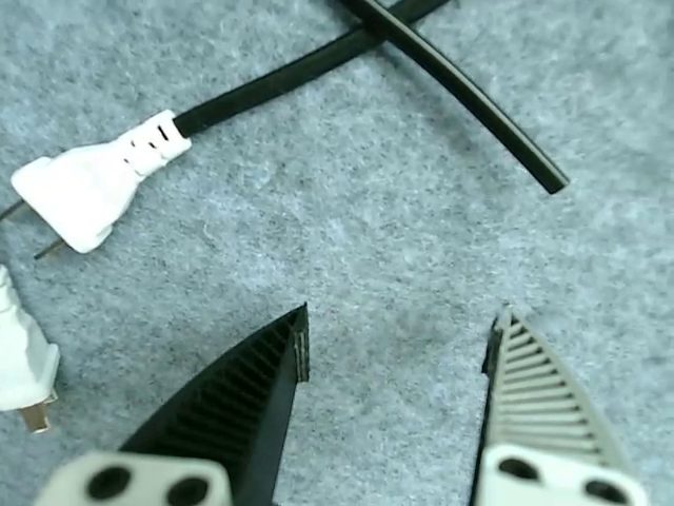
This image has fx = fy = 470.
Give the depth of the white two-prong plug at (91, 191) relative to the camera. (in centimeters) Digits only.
10.9
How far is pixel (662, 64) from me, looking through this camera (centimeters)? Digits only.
10.1
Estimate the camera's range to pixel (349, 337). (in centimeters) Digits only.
14.4
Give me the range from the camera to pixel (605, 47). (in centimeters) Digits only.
10.0
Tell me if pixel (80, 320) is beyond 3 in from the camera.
Yes.
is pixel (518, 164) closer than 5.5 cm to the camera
No.
